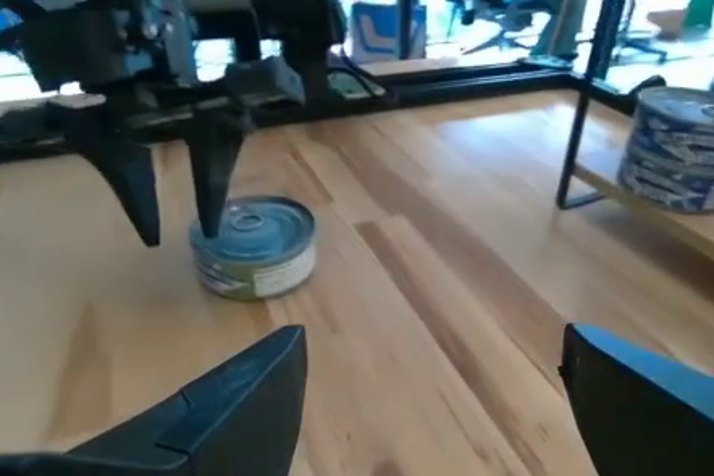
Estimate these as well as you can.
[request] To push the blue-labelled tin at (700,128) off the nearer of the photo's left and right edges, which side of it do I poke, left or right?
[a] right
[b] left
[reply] b
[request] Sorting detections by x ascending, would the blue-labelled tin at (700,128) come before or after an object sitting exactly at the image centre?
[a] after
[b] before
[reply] a
